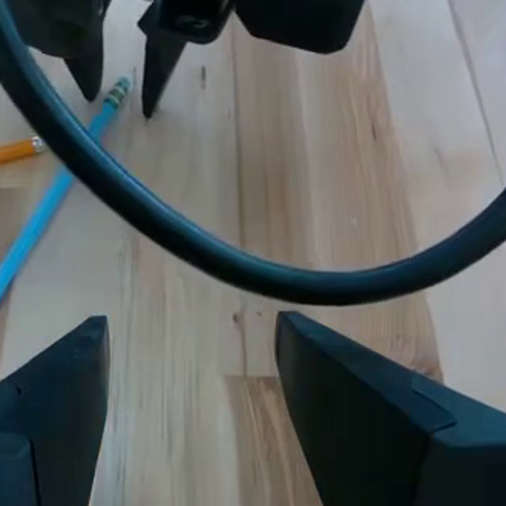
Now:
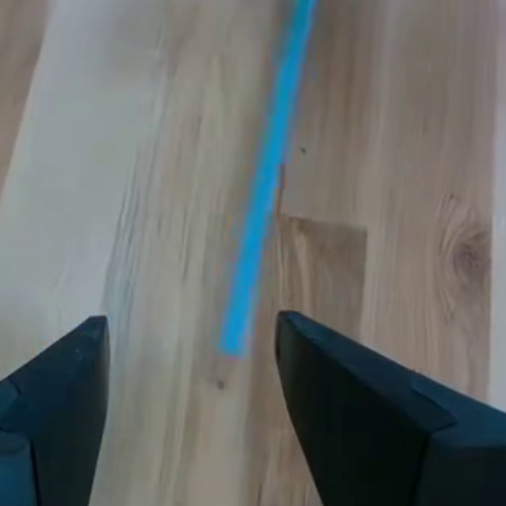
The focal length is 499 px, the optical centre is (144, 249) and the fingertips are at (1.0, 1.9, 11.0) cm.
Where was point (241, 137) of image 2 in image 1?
[202, 309]
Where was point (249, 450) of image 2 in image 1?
out of view
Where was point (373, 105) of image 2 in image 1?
[312, 264]
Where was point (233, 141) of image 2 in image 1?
[196, 314]
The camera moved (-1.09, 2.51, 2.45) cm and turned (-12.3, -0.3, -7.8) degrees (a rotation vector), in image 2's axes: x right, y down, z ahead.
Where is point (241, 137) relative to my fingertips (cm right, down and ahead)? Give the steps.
Same point in image 1: (202, 309)
Lens distortion: small
Corrected for the turn = (202, 309) rotated by (12.3, 0.3, 7.8) degrees = (203, 209)
Parallax in y = 209 - 137 = 72 px
Pixels from centre = 209 - 249 = -40 px
Depth = (focal length × move down - pixels from centre × move ahead) / parallax = (499 × 2.51 - (-40) × 2.45) / 72 = (1252.49 - (-98)) / 72 = 1350.49 / 72 = 18.8 cm
Right of the camera = (x - centre x) × depth / focal length = (241 - 144) × 18.8 / 499 = 3.7 cm
Down from the camera = (y - centre y) × depth / focal length = (137 - 249) × 18.8 / 499 = -4.2 cm
From the fingertips = (right, down, depth) - fingertips = (3.7, -4.2, 18.8) - (1.0, 1.9, 11.0) = (2.7, -6.1, 7.8) cm
Is that point where the fingertips would close? no
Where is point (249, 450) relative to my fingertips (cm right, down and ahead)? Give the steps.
Same point in image 1: out of view, so can't triangulate
Depth ≈ 15.8 cm
Right of the camera = (x - centre x) × depth / focal length = (249 - 144) × 15.8 / 499 = 3.3 cm
Down from the camera = (y - centre y) × depth / focal length = (450 - 249) × 15.8 / 499 = 6.4 cm
From the fingertips = (right, down, depth) - fingertips = (3.3, 6.4, 15.8) - (1.0, 1.9, 11.0) = (2.3, 4.5, 4.8) cm
Is that point where the fingertips would close? no
